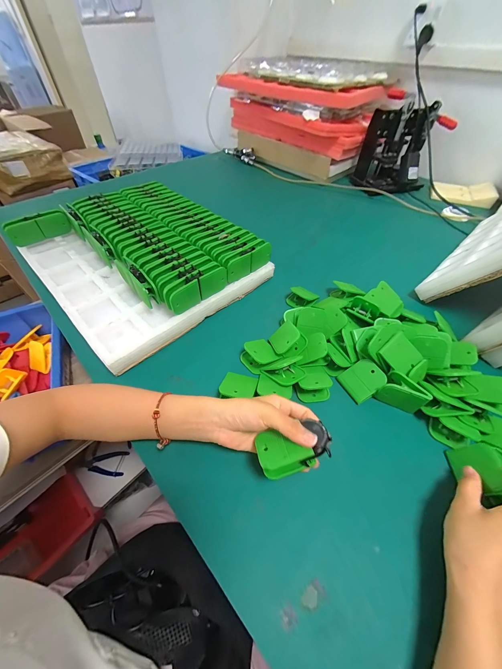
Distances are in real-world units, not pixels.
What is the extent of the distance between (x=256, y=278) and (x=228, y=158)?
742 millimetres

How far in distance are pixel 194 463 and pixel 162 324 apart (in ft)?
0.687

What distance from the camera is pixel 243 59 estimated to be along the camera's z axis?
85.4 centimetres

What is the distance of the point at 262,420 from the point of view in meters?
0.266

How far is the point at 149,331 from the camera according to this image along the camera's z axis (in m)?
0.393

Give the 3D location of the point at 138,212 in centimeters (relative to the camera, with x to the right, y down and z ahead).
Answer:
(-24.4, -26.5, 54.5)

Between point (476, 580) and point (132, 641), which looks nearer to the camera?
point (476, 580)

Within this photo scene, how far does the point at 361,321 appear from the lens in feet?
1.405

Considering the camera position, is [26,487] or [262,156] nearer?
[26,487]

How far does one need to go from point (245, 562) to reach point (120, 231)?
1.811 feet

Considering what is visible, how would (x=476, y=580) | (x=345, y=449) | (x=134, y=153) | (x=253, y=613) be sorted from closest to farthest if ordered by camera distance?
(x=476, y=580), (x=253, y=613), (x=345, y=449), (x=134, y=153)

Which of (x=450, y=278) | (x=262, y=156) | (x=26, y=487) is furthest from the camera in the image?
(x=262, y=156)

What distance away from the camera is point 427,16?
69.1cm

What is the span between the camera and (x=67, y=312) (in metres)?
0.414

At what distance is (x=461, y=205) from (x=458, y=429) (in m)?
0.792

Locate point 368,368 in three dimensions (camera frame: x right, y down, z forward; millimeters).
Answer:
(170, 49, 364)

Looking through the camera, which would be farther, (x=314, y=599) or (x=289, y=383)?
(x=289, y=383)

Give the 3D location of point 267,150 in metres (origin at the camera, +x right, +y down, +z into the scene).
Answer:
(0.058, -0.662, 0.904)

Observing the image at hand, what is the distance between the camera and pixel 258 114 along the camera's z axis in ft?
2.861

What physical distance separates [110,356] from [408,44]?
1.173 metres

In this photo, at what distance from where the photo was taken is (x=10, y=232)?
495mm

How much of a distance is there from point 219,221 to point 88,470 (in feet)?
2.205

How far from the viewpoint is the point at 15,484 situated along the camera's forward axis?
37.0 cm
